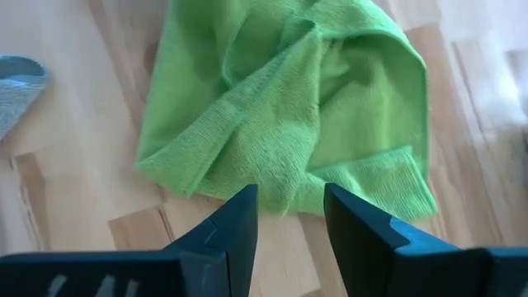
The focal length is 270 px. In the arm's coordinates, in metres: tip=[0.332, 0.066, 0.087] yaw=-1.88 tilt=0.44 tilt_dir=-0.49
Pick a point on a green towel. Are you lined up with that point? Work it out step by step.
Green towel: pixel (286, 110)
Spot straight below the gripper: (276, 185)
Gap right in the image ≈ 0.007 m
Gap up in the image ≈ 0.050 m
Image right, in the arm's axes = (cos(yaw), sin(yaw)) = (cos(-1.88), sin(-1.88)) = (-0.304, -0.953)
Image up, in the arm's axes = (-sin(yaw), cos(yaw)) = (0.953, -0.304)
Move = gap right · image right + gap up · image up = 0.007 · (-0.304, -0.953) + 0.050 · (0.953, -0.304) = (0.046, -0.022) m
Goal = tip + move = (0.332, 0.066) + (0.046, -0.022) = (0.378, 0.044) m
Length of the move = √(0.046² + (-0.022)²) = 0.051 m
Lined up (within 0.02 m)? 0.051 ≥ 0.02, so no
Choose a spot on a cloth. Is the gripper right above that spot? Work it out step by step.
Cloth: pixel (22, 73)
Spot straight below the gripper: (276, 185)
Gap right in the image ≈ -0.172 m
Gap up in the image ≈ 0.074 m
Image right, in the arm's axes = (cos(yaw), sin(yaw)) = (cos(-1.88), sin(-1.88)) = (-0.304, -0.953)
Image up, in the arm's axes = (-sin(yaw), cos(yaw)) = (0.953, -0.304)
Move = gap right · image right + gap up · image up = -0.172 · (-0.304, -0.953) + 0.074 · (0.953, -0.304) = (0.123, 0.141) m
Goal = tip + move = (0.332, 0.066) + (0.123, 0.141) = (0.455, 0.207) m
Length of the move = √(0.123² + 0.141²) = 0.187 m
Lined up (within 0.02 m)? 0.187 ≥ 0.02, so no
